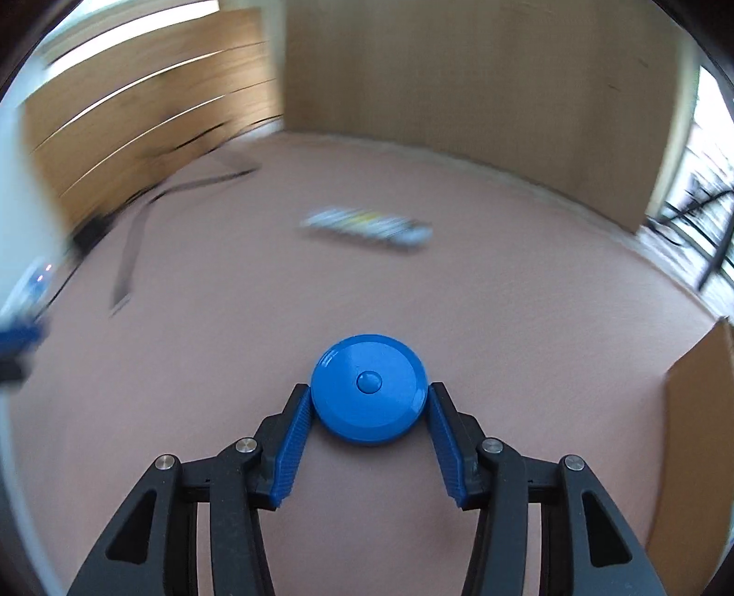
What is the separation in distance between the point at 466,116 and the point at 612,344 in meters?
0.281

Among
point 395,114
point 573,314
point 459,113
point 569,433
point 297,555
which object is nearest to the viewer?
point 297,555

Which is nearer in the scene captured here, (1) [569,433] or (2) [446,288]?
(1) [569,433]

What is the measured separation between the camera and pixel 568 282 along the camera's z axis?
168mm

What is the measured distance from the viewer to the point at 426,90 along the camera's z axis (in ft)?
0.905

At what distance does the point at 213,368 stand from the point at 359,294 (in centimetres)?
9.4

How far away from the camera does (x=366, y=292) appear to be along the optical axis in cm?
16.8

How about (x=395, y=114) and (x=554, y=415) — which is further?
(x=395, y=114)

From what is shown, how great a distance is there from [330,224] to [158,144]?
1.228ft

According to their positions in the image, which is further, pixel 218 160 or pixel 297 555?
pixel 218 160

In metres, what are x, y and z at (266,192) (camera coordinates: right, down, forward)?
(-0.100, -0.107, 0.261)

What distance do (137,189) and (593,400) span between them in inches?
22.32

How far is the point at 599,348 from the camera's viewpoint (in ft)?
0.434

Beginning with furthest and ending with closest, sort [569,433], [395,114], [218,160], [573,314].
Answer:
[218,160], [395,114], [573,314], [569,433]

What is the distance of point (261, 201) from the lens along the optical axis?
25.0 centimetres

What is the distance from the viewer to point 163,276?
193 millimetres

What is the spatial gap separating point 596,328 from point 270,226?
0.826 feet

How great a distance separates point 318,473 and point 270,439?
0.039 meters

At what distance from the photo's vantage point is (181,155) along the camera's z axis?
1.184 ft

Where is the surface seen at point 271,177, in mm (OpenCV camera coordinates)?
(-105, -134, 285)

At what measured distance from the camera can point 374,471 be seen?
10.4 cm

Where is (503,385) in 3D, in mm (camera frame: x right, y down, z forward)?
(68, 42, 125)

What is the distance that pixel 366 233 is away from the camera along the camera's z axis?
0.640ft
